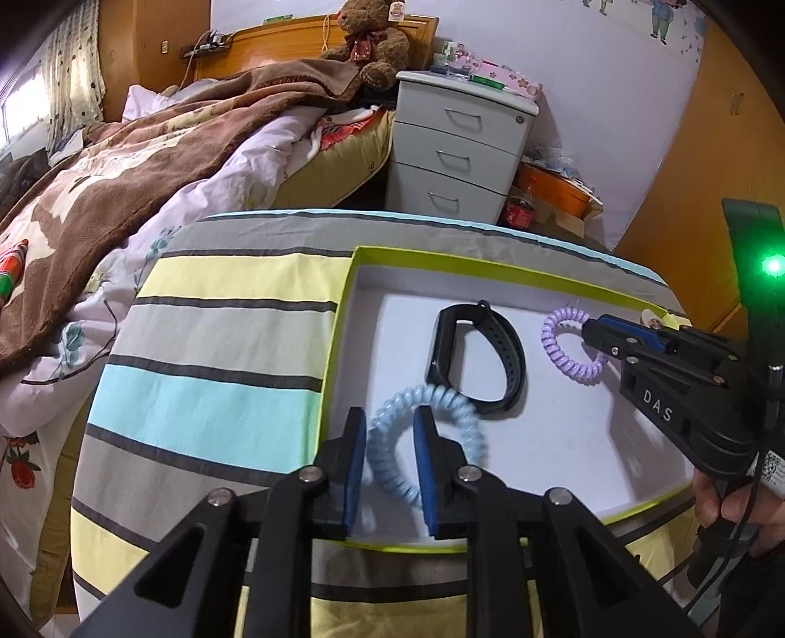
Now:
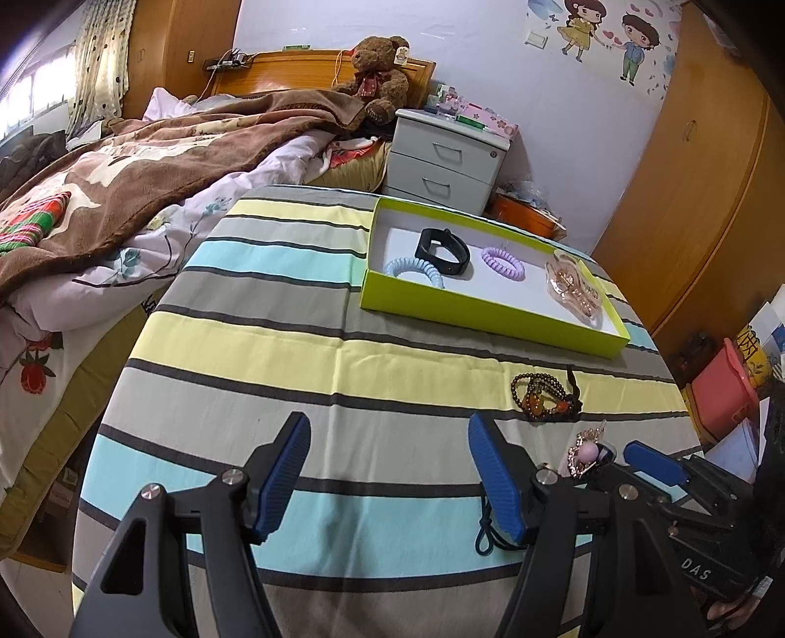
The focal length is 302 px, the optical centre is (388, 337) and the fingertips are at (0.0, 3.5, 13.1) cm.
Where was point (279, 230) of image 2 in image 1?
[197, 333]
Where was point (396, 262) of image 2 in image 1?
[397, 402]
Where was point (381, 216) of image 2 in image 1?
[366, 276]
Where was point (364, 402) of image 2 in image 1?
out of view
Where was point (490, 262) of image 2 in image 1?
[554, 353]
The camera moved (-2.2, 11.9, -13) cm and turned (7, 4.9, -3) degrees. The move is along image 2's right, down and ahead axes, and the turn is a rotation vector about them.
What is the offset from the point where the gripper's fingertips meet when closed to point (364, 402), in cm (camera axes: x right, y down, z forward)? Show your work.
In image 1: out of view, so can't triangulate
Depth by eye ≈ 17.6 cm
Right of the camera = (x − centre x) × depth ÷ focal length = (364 − 388) × 17.6 ÷ 302 = -1.4 cm
Down from the camera = (y − centre y) × depth ÷ focal length = (402 − 337) × 17.6 ÷ 302 = 3.8 cm
Offset = (right, down, depth) − fingertips = (-1.4, 3.8, 17.6) − (0.0, 3.5, 13.1) = (-1.4, 0.3, 4.5) cm
Between the fingers? no
